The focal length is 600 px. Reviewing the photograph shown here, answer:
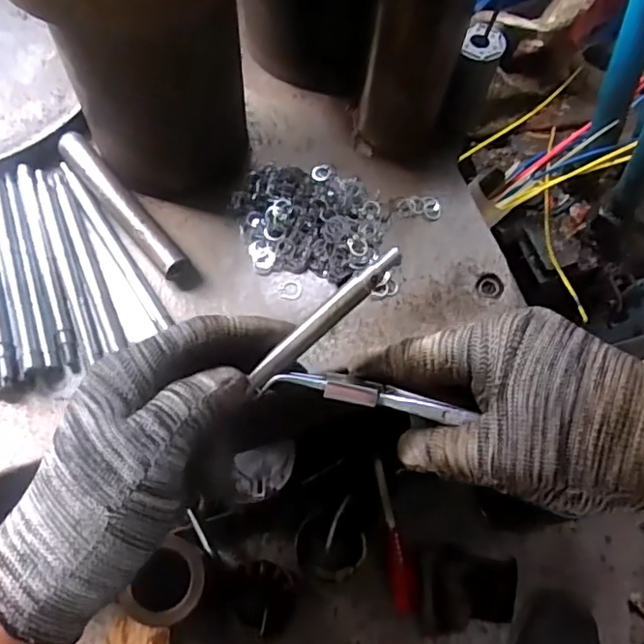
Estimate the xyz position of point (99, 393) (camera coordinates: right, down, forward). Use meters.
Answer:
(-0.094, 0.030, 0.254)

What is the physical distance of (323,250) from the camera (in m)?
0.427

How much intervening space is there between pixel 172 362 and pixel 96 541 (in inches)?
3.12

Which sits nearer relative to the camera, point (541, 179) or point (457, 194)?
point (457, 194)

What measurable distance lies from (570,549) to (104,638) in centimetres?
58.9

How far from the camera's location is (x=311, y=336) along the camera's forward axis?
289mm

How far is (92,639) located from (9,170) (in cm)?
54.9

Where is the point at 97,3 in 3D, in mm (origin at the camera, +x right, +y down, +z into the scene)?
(-111, -157, 297)

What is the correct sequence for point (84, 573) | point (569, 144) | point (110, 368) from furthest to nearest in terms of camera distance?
point (569, 144), point (110, 368), point (84, 573)

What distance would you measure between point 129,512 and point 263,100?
0.368 metres

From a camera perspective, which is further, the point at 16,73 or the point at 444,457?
the point at 16,73

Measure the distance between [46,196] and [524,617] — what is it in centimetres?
70.6

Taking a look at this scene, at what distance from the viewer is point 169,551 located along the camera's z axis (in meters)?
0.624

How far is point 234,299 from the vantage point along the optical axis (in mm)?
418

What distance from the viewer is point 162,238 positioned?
41.4 cm

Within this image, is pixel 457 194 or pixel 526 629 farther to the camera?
pixel 526 629

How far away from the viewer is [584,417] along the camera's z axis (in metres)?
0.239

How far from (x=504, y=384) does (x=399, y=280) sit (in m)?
0.182

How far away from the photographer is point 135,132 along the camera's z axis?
39.5 cm

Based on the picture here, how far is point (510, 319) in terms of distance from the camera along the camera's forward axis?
0.266 meters

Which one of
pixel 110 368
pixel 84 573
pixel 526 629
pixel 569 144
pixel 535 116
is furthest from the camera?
pixel 526 629

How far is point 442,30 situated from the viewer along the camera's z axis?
1.268ft

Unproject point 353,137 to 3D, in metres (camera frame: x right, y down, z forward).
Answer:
(0.025, -0.148, 0.482)
